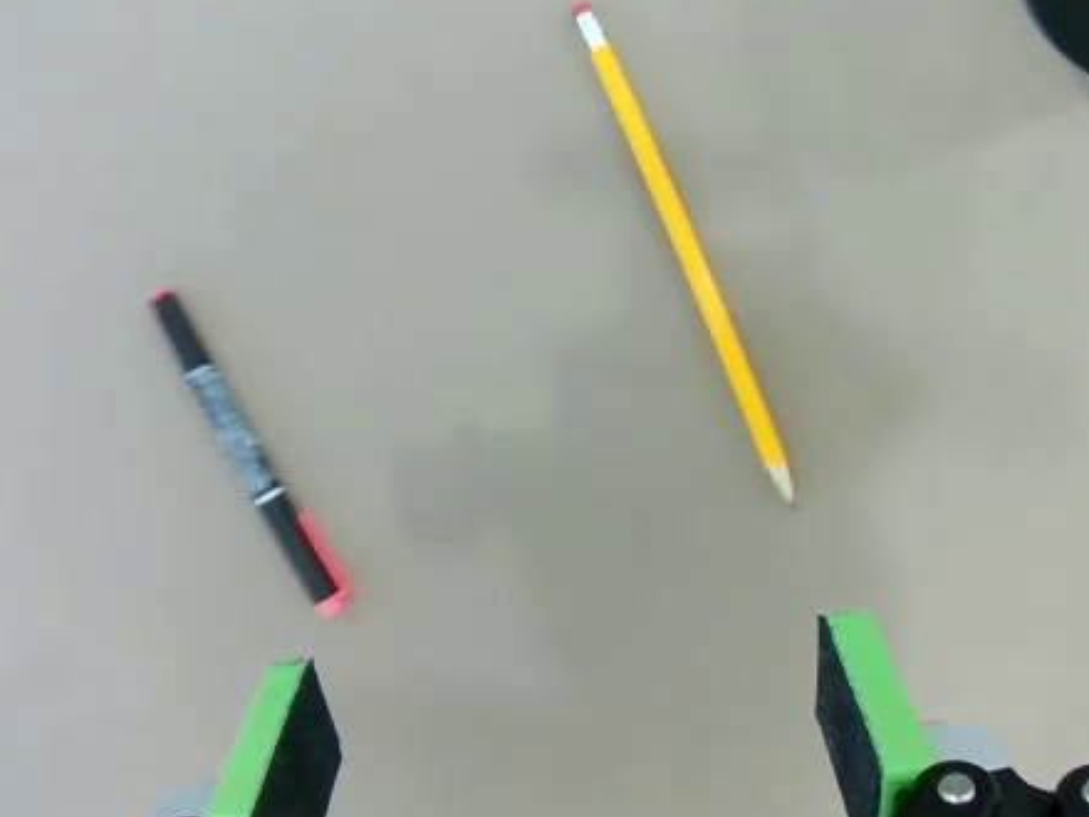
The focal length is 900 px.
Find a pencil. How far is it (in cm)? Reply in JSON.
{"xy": [676, 221], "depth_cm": 29.3}
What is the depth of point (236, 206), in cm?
31.4
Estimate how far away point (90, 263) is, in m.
0.32
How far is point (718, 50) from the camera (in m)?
0.29
